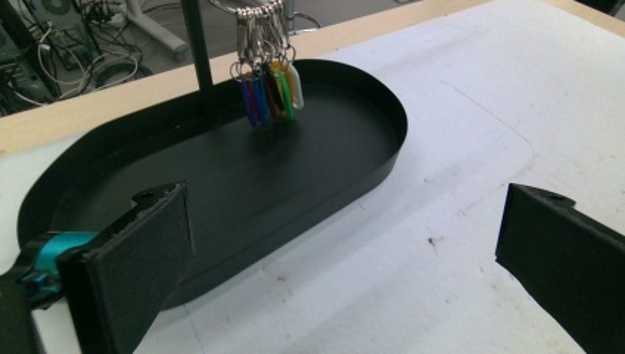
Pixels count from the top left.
Q: Length of the straight line joining the spot at (x=407, y=53) and the thin black stand @ (x=196, y=50)? Give it in inches. No need to be exact. Leave out the unit.
A: 11
Q: Length of the straight line joining the spot at (x=420, y=295) and the spot at (x=215, y=329)? Give it in inches. No need to be exact. Leave out the unit.
A: 5
Q: Length of the straight line joining the spot at (x=143, y=127) and the spot at (x=382, y=300)? Give it in inches. No need to be exact. Leave out the unit.
A: 9
Q: Length of the straight line joining the spot at (x=40, y=117) and the spot at (x=496, y=84)? Give it in inches. No need to be exact. Leave out the unit.
A: 19
Q: distance from camera to the thin black stand @ (x=196, y=50)? Give it in inches. No need to be exact. Leave out the unit.
A: 9
